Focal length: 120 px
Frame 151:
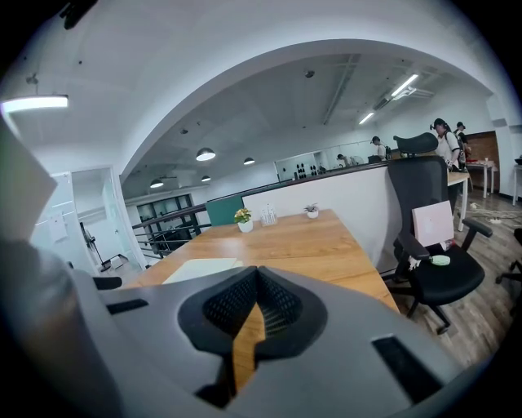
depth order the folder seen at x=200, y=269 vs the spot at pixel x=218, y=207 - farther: The spot at pixel x=218, y=207.
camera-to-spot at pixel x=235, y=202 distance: 98.8 cm.
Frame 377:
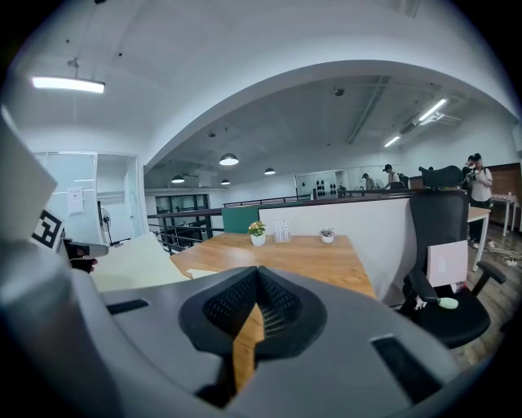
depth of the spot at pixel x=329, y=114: 285.6 cm.
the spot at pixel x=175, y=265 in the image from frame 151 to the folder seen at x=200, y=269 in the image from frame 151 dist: 34.1 cm.
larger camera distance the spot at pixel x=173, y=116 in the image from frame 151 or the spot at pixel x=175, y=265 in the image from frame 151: The spot at pixel x=173, y=116 in the image from frame 151.
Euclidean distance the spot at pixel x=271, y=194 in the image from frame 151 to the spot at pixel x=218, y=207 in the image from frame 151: 51.8 cm.
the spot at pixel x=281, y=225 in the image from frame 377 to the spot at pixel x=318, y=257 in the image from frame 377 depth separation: 24.5 cm.
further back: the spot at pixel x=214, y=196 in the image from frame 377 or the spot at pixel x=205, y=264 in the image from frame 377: The spot at pixel x=214, y=196 in the image from frame 377.
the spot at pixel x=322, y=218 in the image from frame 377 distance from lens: 73.6 cm.
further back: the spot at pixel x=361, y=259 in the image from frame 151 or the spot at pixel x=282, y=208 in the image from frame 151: The spot at pixel x=282, y=208 in the image from frame 151.
